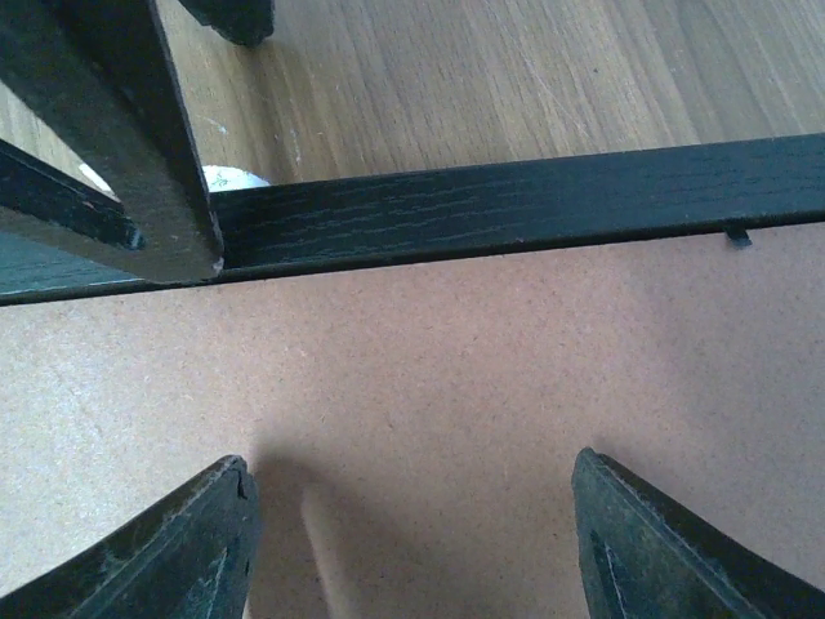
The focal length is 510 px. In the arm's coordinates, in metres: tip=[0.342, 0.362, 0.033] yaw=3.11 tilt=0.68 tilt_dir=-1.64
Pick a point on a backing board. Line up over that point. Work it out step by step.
Backing board: at (426, 374)
Going straight down, the gripper lands at: (416, 483)
Gap right in the image ≈ 0.001 m
Gap up in the image ≈ 0.021 m
Image right, in the arm's axes = (cos(yaw), sin(yaw)) = (cos(3.11), sin(3.11)) = (-1.000, 0.032)
Image up, in the arm's axes = (-sin(yaw), cos(yaw)) = (-0.032, -1.000)
Move = gap right × image right + gap up × image up = 0.001 × (-1.000, 0.032) + 0.021 × (-0.032, -1.000) = (-0.002, -0.021) m
New position = tip + move = (0.342, 0.362) + (-0.002, -0.021) = (0.340, 0.341) m
Distance to move = √((-0.002)² + (-0.021)²) = 0.021 m
Lined up already (within 0.02 m)? 0.021 ≥ 0.02, so no
